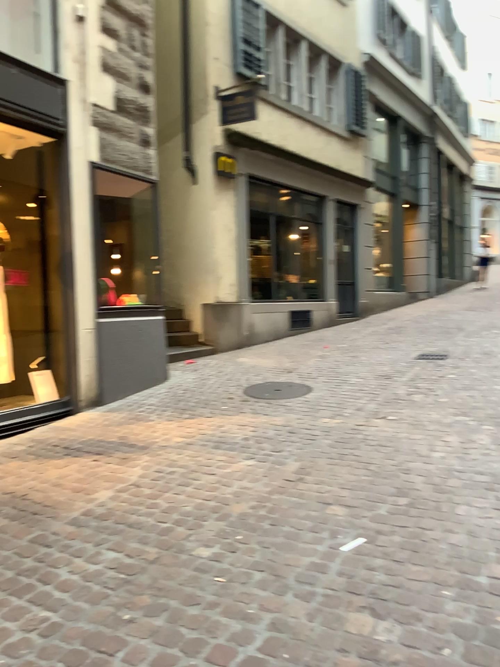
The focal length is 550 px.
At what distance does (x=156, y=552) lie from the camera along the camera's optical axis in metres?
2.56

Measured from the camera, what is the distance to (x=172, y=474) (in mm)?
3516

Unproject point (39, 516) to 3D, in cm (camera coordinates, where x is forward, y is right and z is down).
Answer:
(304, -115, 104)

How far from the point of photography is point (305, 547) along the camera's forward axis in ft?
8.25

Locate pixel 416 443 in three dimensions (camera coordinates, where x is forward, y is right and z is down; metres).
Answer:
(3.74, 1.14, 0.79)

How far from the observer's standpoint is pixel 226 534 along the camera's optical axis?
8.83 feet

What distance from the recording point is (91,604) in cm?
221

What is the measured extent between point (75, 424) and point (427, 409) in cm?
297

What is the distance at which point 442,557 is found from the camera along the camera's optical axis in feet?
7.63

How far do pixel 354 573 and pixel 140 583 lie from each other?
893 mm

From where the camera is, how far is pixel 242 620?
2.04m

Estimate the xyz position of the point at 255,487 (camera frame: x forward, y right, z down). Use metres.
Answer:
(3.24, 0.04, 0.94)

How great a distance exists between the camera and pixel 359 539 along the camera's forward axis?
2.54 metres

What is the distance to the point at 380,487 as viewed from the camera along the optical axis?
3092 millimetres

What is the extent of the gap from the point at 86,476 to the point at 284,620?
194cm

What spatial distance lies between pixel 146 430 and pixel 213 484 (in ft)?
4.45
